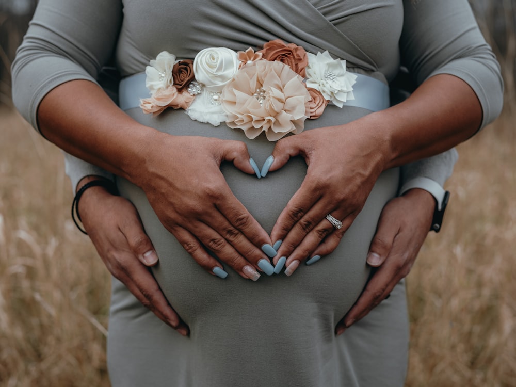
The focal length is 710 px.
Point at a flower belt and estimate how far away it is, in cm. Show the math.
Pixel: (253, 87)
Endpoints: (121, 87), (387, 89)
Size in the image = √((387 - 121)² + (89 - 87)²) = 266 px
Physical size ≈ 31.3 cm
Depth = focal length · physical size / size in the image = 710 · 31.3 / 266 = 83.5 cm
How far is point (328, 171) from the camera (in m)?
0.788
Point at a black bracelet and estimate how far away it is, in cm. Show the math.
Pixel: (81, 192)
Endpoints: (71, 218), (106, 180)
Size in the image = √((106 - 71)² + (218 - 180)²) = 52 px
Physical size ≈ 6.7 cm
Depth = focal length · physical size / size in the image = 710 · 6.7 / 52 = 91.5 cm
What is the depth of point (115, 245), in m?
0.853
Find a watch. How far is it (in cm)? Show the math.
Pixel: (434, 193)
Endpoints: (417, 177), (442, 222)
Size in the image = √((442 - 417)² + (222 - 177)²) = 51 px
Physical size ≈ 6.8 cm
Depth = focal length · physical size / size in the image = 710 · 6.8 / 51 = 94.7 cm
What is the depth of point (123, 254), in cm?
85.1
